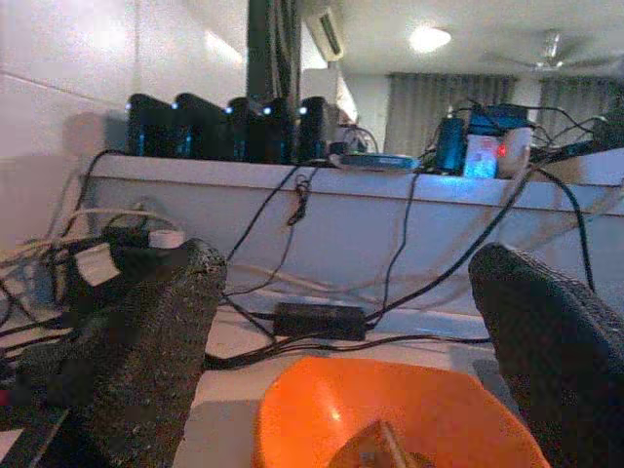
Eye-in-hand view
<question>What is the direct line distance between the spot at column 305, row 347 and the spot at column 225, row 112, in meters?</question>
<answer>Somewhere around 0.411 m.</answer>
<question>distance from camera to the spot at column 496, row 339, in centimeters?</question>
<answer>That's 8.7 cm.</answer>
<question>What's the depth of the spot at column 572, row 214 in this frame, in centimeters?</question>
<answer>51.1 cm or so.</answer>
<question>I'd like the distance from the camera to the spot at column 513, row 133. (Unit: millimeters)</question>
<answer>Roughly 536 mm.</answer>
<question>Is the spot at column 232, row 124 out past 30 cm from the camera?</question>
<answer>yes</answer>
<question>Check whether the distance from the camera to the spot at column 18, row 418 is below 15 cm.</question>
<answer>no</answer>
